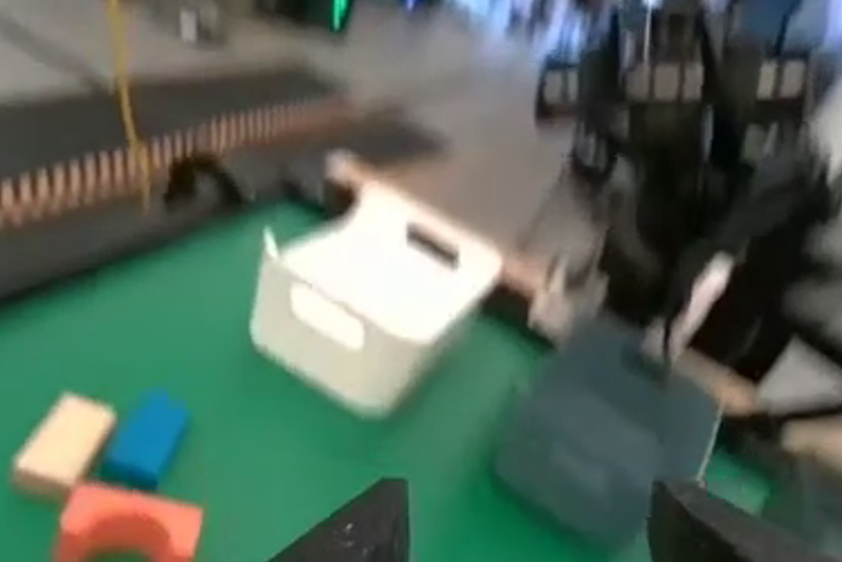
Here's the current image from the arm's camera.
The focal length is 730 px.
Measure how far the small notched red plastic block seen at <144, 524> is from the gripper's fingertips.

around 0.30 m

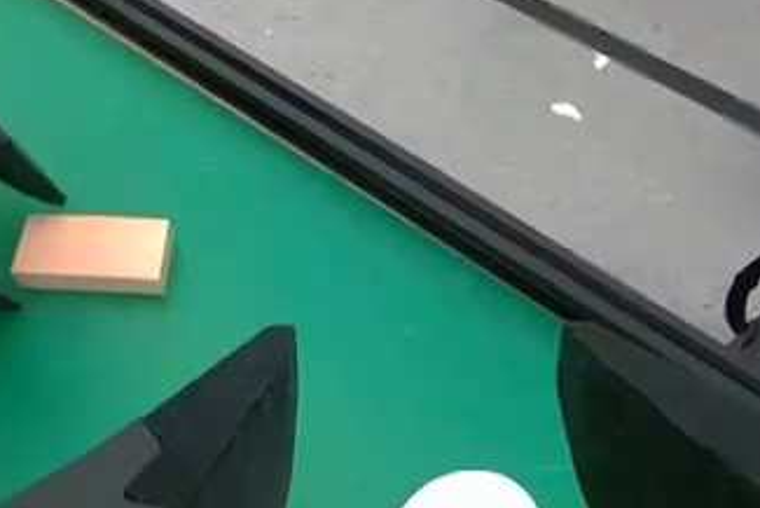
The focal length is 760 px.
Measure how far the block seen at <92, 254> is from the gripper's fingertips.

around 0.24 m

